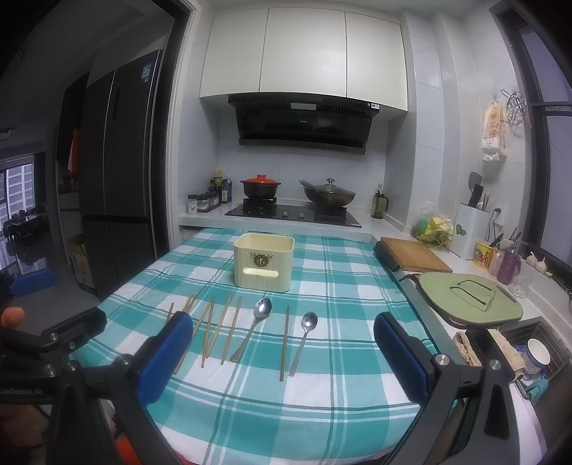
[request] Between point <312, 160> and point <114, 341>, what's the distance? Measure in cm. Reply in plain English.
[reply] The estimated distance from point <114, 341> to point <312, 160> is 152.6 centimetres.
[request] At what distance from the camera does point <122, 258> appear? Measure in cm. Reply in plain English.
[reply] The z-distance from the camera to point <122, 258> is 119.8 centimetres.
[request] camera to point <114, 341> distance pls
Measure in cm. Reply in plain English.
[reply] The camera sees point <114, 341> at a depth of 33.5 centimetres.
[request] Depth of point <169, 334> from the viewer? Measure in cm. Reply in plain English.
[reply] The camera sees point <169, 334> at a depth of 8.6 centimetres.
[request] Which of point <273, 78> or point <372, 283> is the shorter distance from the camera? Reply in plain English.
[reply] Comparing point <273, 78> with point <372, 283>, the nearer to the camera is point <372, 283>.
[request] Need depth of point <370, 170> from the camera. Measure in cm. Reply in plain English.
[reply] From the lens, point <370, 170> is about 144.9 centimetres away.
